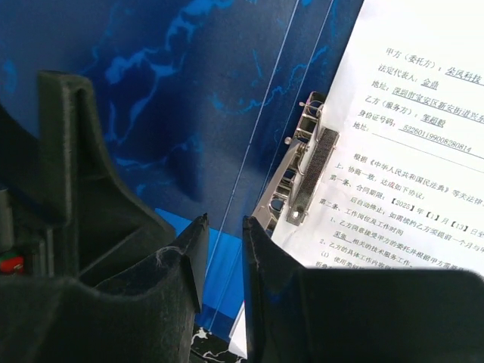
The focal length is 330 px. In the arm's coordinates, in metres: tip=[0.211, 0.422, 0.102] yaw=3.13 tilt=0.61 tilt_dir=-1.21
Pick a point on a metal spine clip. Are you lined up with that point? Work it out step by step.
Metal spine clip: at (278, 192)
Going straight down, the gripper lands at: (256, 174)
Error right in the picture ≈ 0.016 m
Error up in the picture ≈ -0.009 m
Picture right, in the arm's axes = (cos(yaw), sin(yaw)) = (cos(3.13), sin(3.13)) = (-1.000, 0.012)
Picture up, in the arm's axes = (-sin(yaw), cos(yaw)) = (-0.012, -1.000)
Move = error right · picture right + error up · picture up = 0.016 · (-1.000, 0.012) + (-0.009) · (-0.012, -1.000) = (-0.016, 0.009) m
Target = tip + move = (0.211, 0.422) + (-0.016, 0.009) = (0.195, 0.431) m
Length of the move = √((-0.016)² + 0.009²) = 0.018 m
Lined up (within 0.02 m)? 0.018 < 0.02, so yes
